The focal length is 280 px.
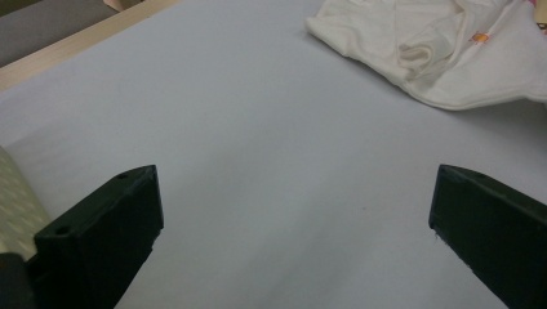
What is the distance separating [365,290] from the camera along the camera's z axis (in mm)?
163

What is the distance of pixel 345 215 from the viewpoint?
191 millimetres

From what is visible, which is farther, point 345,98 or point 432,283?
point 345,98

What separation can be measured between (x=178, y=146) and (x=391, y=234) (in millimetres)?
177

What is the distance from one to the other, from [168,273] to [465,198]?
0.168m

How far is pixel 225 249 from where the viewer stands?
18.3 cm

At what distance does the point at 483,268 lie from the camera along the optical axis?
7.3 centimetres

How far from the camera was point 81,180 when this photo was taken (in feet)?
0.731

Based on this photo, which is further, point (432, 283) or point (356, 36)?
point (356, 36)

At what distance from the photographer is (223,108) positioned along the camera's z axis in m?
0.259

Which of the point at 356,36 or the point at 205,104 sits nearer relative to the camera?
the point at 205,104

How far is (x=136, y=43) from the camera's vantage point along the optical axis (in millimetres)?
337

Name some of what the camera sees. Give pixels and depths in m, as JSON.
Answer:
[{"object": "crumpled shirt", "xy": [445, 52], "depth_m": 0.278}]

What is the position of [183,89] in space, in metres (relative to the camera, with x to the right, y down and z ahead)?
(-0.089, -0.066, 0.280)

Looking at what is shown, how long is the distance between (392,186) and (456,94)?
116 millimetres

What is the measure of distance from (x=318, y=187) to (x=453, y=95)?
15.3 cm

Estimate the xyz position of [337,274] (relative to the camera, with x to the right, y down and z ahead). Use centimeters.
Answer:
(3.9, 7.3, 16.9)

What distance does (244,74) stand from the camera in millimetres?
286
